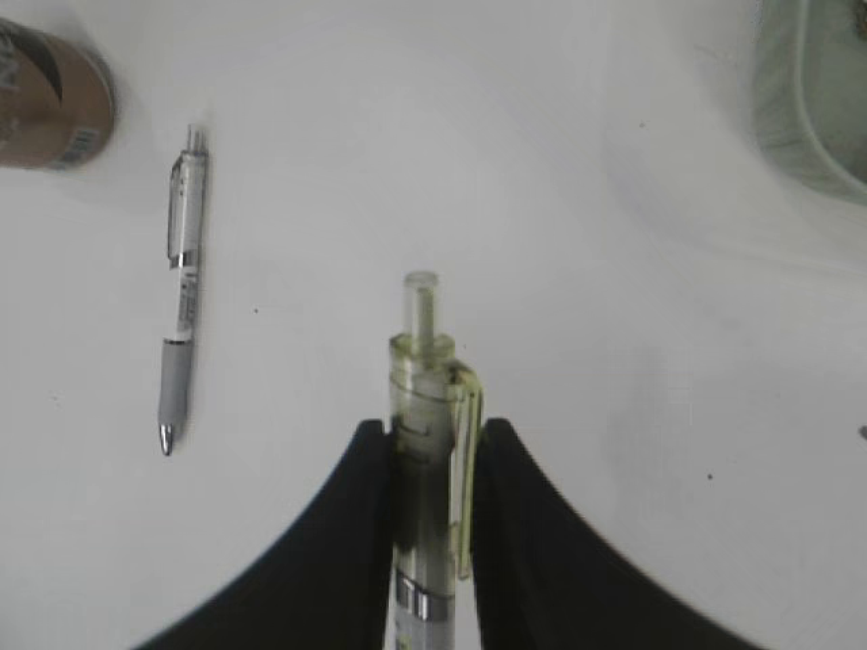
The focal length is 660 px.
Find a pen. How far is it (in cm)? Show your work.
Pixel: (191, 168)
Endpoints: (167, 455), (192, 126)
Apparent span = sqrt((192 - 167)^2 + (455 - 126)^2) = 330 px
Real span ≈ 15.0 cm
Distance from the camera = focal length * real span / apparent span = 660 * 15.0 / 330 = 30.0 cm
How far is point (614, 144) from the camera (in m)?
0.260
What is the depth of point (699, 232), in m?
0.258
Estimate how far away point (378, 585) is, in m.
0.087
